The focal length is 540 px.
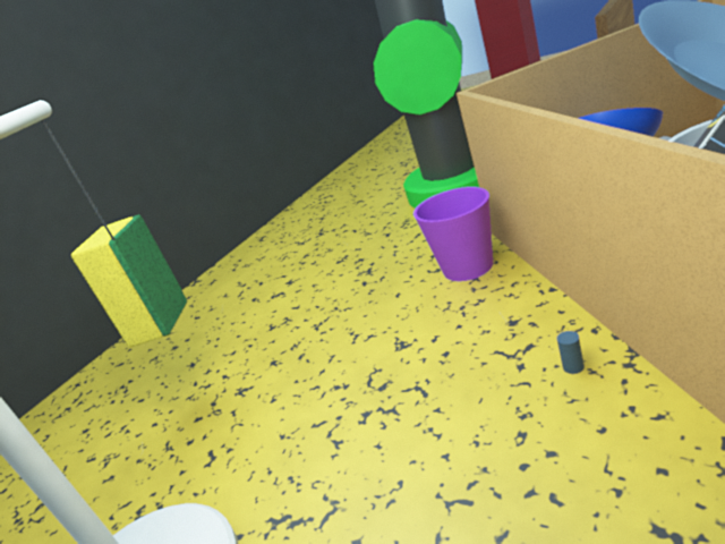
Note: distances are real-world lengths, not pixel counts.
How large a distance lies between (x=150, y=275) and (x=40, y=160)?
306 millimetres

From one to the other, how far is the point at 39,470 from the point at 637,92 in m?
0.650

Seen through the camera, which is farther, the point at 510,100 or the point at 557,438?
the point at 510,100

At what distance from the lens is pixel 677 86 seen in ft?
1.997

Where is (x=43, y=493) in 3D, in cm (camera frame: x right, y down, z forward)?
(-17.4, 12.1, 29.5)

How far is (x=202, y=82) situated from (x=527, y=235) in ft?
1.929

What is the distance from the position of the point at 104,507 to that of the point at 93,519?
0.150 m

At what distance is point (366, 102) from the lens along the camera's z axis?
4.050 ft

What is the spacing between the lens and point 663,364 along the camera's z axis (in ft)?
1.218

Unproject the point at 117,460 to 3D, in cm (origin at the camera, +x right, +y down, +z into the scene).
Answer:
(-22.5, 17.3, 49.6)

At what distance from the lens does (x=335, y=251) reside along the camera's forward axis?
0.755 m

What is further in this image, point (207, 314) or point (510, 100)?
point (207, 314)

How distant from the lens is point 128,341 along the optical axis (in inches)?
18.58

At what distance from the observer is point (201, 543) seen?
36.1 cm

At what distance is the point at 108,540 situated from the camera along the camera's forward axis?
323 millimetres

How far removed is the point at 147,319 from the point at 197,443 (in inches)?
4.70

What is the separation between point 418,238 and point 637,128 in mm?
283

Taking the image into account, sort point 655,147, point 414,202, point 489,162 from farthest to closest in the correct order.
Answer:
point 414,202
point 489,162
point 655,147

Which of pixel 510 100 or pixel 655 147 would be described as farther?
pixel 510 100

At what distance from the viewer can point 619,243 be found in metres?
0.367

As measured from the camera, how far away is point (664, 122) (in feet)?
2.045

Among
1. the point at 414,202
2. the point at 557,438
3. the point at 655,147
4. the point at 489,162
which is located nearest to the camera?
the point at 655,147

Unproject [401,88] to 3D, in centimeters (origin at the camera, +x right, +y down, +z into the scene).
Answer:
(5.0, -23.3, 68.9)
